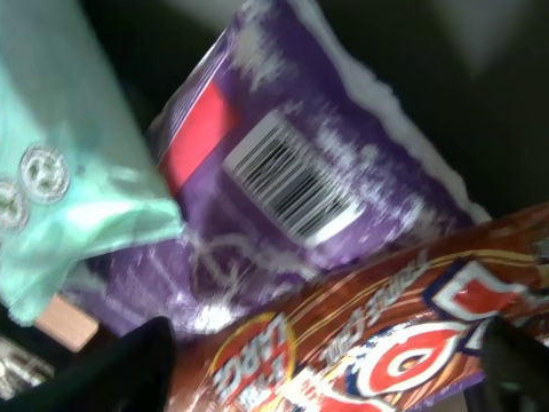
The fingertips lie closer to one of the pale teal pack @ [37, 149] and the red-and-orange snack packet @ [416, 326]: the red-and-orange snack packet.
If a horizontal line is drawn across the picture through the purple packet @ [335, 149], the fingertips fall below it.
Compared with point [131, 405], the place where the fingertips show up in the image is higher.
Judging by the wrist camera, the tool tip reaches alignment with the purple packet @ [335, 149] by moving up.
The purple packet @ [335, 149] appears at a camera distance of 4 in.
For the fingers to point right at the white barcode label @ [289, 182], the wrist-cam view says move up.
